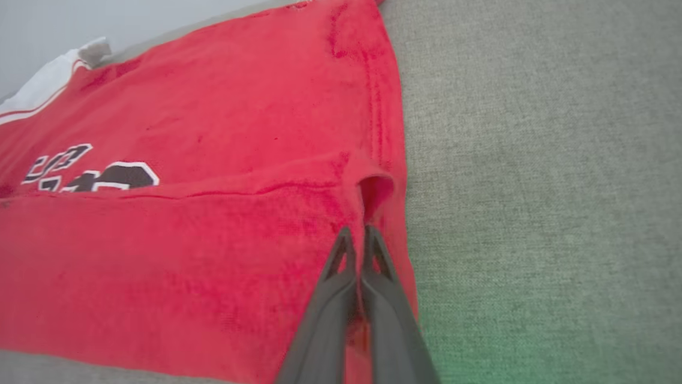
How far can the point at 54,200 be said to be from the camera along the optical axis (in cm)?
18.6

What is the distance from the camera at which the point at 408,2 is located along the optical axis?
196 mm

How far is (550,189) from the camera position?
0.383ft

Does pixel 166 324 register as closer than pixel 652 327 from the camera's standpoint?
No

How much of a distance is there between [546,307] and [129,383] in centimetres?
18.1

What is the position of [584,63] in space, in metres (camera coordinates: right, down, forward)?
(0.123, -0.065, 0.137)

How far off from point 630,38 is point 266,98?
0.650 ft

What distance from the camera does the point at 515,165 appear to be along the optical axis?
0.125 m

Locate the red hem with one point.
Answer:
(373, 189)

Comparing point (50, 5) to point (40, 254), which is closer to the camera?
point (40, 254)

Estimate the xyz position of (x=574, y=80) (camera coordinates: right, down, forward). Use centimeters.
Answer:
(11.5, -5.5, 13.5)

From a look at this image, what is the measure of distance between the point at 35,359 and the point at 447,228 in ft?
0.748

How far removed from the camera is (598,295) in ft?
0.320

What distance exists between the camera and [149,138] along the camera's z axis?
7.29 inches

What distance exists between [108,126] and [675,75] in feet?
1.098

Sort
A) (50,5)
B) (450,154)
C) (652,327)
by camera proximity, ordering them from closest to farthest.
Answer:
(652,327) < (450,154) < (50,5)

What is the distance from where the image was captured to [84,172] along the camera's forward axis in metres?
0.191

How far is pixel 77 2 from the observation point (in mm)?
410
